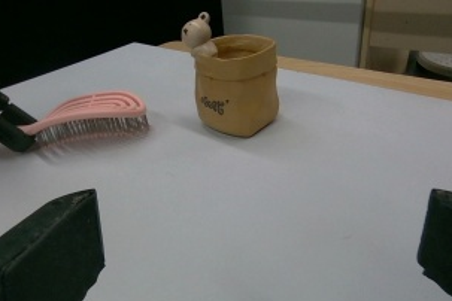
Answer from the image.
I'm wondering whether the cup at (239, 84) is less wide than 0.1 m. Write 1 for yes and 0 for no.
1
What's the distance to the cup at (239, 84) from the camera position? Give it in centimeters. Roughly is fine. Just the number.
28
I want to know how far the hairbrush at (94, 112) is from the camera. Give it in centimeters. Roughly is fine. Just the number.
32
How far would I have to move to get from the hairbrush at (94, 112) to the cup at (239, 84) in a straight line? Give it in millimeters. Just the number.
148
